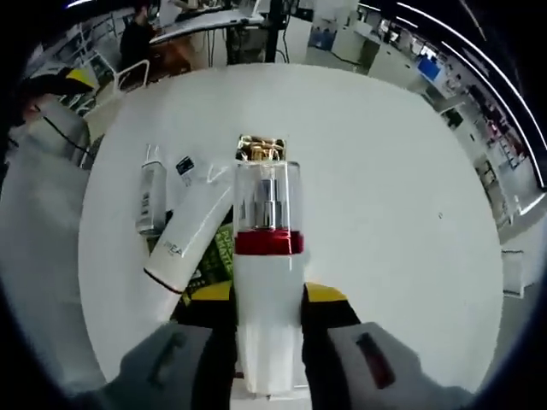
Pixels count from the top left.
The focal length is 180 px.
Q: What depth does the camera see point 218,99 at? [m]
A: 0.279 m
Q: Need the closer of point 198,187 and point 146,230 to the camera.
A: Point 146,230
Q: depth of point 185,172
[m]
A: 0.205 m
Q: Give me the depth of point 369,176. [m]
A: 0.239 m
Q: camera distance: point 182,68 less than point 422,237? (yes/no)
A: No
